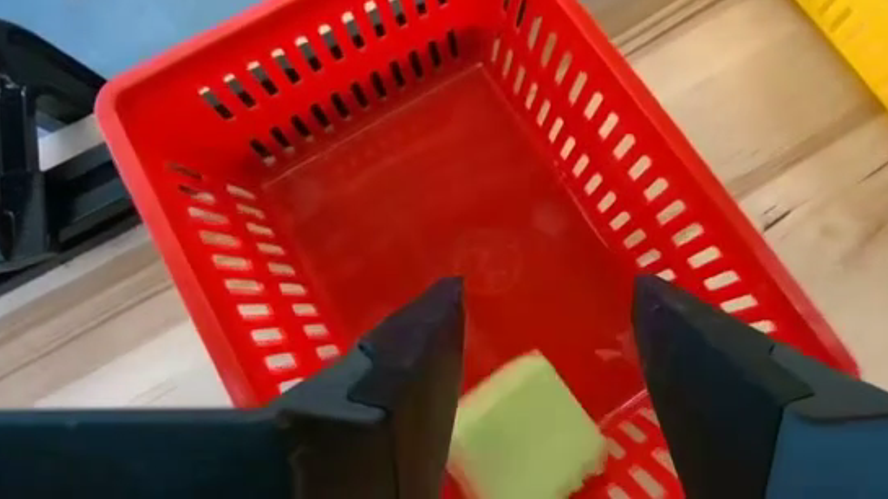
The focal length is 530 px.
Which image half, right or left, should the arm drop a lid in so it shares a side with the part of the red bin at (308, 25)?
left

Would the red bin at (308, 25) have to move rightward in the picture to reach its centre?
yes

